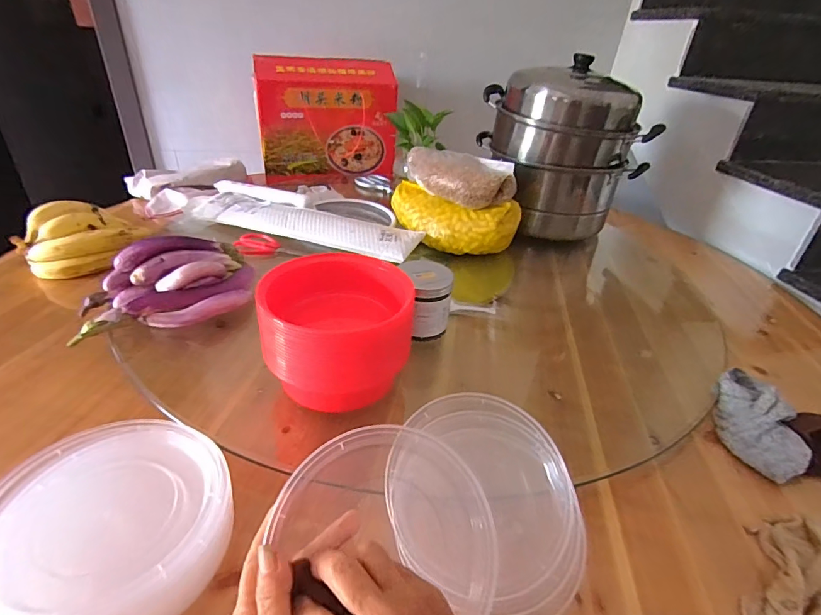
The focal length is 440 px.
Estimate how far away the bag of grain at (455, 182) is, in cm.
85.3
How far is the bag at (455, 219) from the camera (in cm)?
87.1
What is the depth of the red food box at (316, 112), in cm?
122.8
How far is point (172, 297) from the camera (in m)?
0.591
